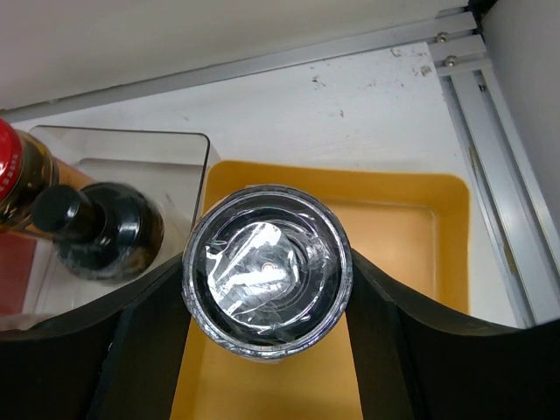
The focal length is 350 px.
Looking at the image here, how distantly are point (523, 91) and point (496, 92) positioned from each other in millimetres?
22

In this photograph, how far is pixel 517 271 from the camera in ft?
0.89

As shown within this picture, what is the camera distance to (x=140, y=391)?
9.1cm

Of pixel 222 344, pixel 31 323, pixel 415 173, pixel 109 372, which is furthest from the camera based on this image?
pixel 31 323

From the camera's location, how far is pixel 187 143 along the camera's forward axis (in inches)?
13.02

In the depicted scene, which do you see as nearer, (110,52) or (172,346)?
(172,346)

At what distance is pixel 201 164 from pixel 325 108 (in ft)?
0.42

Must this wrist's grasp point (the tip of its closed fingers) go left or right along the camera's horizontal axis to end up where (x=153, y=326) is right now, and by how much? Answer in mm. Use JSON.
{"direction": "left", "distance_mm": 32}

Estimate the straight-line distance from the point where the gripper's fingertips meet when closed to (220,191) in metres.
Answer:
0.13

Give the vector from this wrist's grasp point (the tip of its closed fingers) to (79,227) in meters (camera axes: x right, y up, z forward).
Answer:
(-0.093, 0.012, 0.017)

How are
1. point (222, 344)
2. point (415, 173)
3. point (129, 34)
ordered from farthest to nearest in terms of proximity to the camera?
point (129, 34), point (415, 173), point (222, 344)

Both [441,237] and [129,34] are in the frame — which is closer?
[441,237]

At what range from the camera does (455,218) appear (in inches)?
9.76

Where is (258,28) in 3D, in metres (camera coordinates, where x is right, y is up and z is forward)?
(-0.022, 0.178, 0.332)

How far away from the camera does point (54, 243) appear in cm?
18.8

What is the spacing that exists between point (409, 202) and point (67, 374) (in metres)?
0.27

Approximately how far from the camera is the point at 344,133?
0.32 m

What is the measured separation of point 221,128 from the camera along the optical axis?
1.091ft

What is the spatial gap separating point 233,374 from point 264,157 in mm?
184

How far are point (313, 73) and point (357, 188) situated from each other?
14.4 cm

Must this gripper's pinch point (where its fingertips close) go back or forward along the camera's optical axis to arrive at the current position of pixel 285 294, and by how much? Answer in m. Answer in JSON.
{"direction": "back", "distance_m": 0.026}

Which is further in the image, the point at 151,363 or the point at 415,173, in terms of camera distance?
the point at 415,173

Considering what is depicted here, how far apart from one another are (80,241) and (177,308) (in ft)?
0.29

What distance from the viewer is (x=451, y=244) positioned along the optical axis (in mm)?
247

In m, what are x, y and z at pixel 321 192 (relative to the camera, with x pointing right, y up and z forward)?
(0.032, 0.016, 0.279)

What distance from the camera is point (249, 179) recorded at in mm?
270

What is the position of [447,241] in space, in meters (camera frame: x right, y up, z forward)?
(0.124, -0.022, 0.258)
